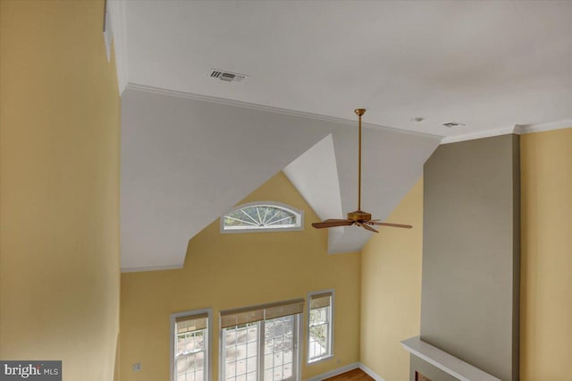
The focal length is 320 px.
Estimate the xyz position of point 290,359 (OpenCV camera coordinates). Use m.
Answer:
(0.09, 3.17, 5.93)

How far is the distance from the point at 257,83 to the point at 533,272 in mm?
4086

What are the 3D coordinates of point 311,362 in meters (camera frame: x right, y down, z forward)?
(0.49, 3.32, 6.08)

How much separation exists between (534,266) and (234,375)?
481 cm

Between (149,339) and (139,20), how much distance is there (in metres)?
4.52

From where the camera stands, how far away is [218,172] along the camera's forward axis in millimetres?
3484

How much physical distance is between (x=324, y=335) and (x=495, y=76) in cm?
554

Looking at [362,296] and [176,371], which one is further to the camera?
[362,296]

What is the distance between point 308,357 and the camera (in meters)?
6.08

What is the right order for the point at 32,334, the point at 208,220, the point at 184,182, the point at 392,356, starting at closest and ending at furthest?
the point at 32,334
the point at 184,182
the point at 208,220
the point at 392,356

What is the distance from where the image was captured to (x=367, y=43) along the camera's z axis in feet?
6.25

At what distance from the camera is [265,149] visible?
11.4 feet

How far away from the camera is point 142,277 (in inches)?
183

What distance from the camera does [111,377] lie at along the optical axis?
2.52 meters

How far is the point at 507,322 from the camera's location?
4027 millimetres

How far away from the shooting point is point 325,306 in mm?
6266

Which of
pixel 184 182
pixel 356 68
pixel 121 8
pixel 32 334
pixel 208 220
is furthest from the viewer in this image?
pixel 208 220

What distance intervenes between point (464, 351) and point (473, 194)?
224cm

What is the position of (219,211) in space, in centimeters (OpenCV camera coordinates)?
(-83, 26, 394)

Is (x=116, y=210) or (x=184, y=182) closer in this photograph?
(x=116, y=210)

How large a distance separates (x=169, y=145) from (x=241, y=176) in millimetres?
886

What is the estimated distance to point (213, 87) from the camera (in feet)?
8.67

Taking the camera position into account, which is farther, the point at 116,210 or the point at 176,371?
the point at 176,371
